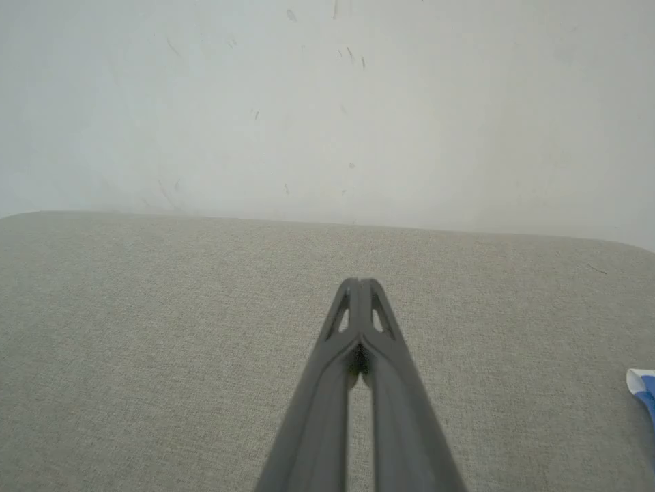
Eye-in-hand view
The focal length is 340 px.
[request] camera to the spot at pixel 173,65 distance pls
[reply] It's about 567 millimeters away.
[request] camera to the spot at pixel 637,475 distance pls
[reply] It's about 164 millimeters away.
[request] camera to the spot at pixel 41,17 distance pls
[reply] It's about 591 millimeters away.
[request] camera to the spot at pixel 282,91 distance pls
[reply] It's about 535 millimeters away.
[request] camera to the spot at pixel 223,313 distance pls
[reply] It's about 314 millimeters away.
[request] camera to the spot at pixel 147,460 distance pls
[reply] It's about 210 millimeters away.
